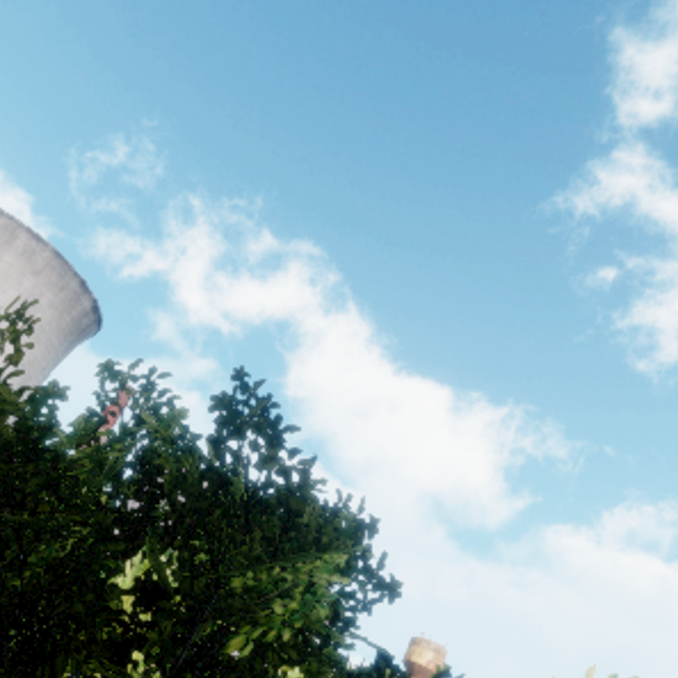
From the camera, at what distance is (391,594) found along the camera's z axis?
10093mm

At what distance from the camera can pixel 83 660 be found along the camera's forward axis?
26.6 ft

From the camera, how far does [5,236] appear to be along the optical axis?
257 feet

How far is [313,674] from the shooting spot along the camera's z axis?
8083 millimetres

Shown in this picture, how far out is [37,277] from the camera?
7978 centimetres

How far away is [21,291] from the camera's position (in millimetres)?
78567

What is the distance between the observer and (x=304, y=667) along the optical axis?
8073 mm

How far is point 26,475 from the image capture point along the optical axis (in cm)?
803
